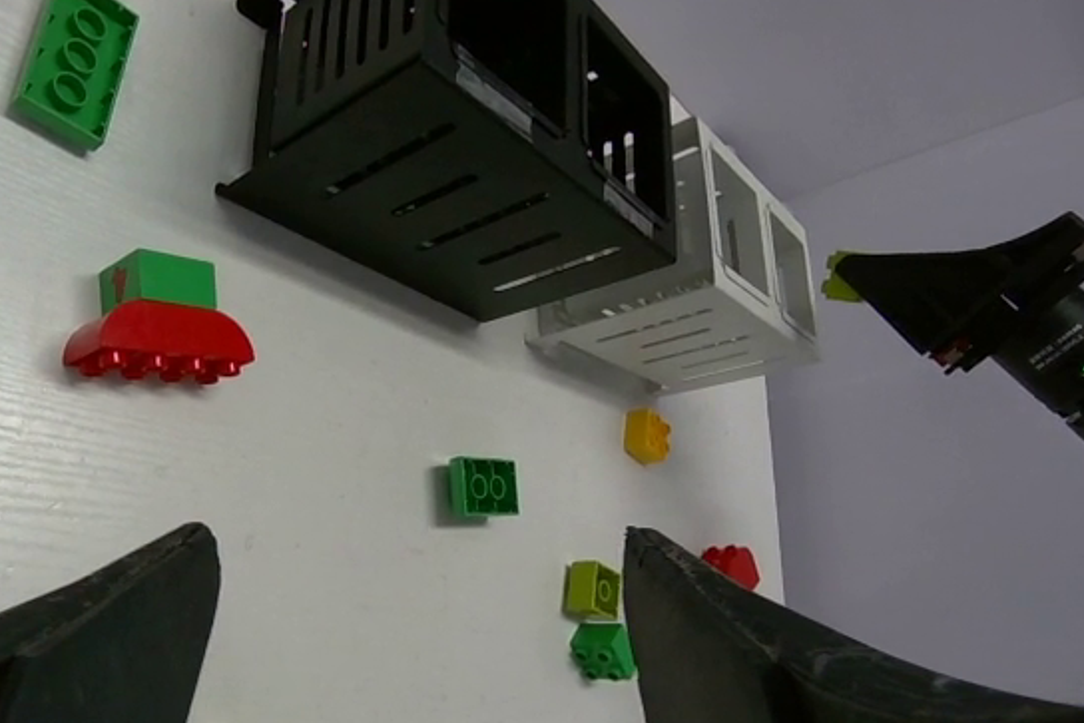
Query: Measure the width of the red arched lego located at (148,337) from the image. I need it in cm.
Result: Something like 2.5 centimeters.
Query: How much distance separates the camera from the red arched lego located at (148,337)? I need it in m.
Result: Around 0.281 meters.
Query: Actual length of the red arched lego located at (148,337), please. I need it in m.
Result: It measures roughly 0.065 meters.
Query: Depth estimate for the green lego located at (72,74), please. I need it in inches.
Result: 11.5 inches or so.
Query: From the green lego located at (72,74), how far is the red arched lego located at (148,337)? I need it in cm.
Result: Looks like 10.8 centimeters.
